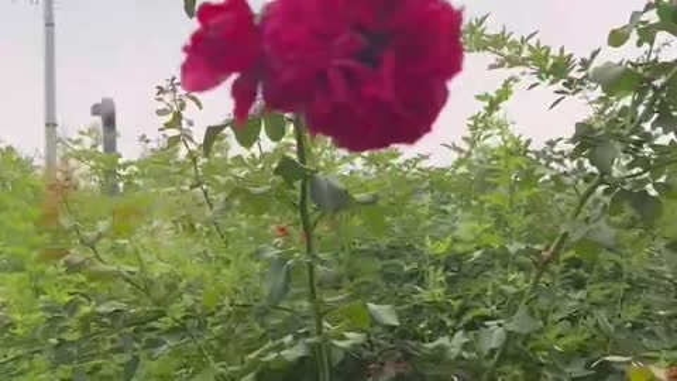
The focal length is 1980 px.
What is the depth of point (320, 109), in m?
1.23
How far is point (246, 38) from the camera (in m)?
1.25
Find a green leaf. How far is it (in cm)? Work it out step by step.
Location: (617, 79)
Opposite edges: (591, 74), (641, 83)
Apparent size = √((641 − 591)² + (83 − 74)²) = 51 px
Actual size ≈ 4.5 cm
Distance = focal length × actual size ÷ apparent size = 1980 × 4.5 ÷ 51 = 174.7 cm
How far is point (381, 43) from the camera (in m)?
1.22
